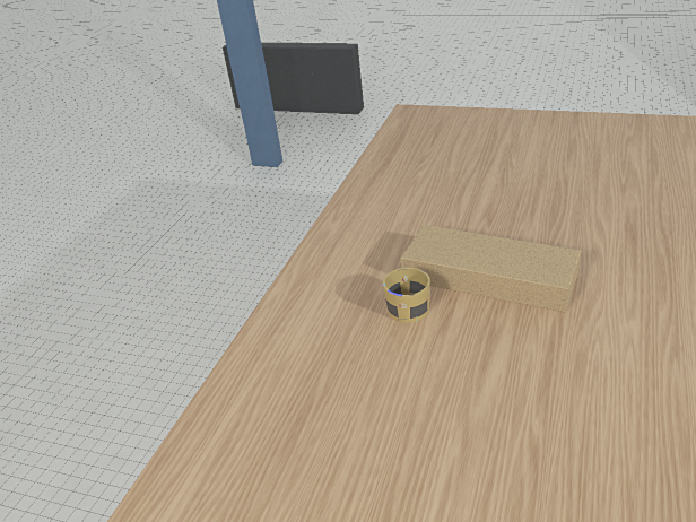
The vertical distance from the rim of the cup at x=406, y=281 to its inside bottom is 0.029 m.
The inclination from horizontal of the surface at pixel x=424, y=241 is 0°.
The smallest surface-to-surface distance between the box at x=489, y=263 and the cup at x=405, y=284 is 0.020 m.
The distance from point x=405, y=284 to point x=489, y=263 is 0.088 m.
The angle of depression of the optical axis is 35°.
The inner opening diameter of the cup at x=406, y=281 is 0.042 m.
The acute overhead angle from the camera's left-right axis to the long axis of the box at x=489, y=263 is 26°.
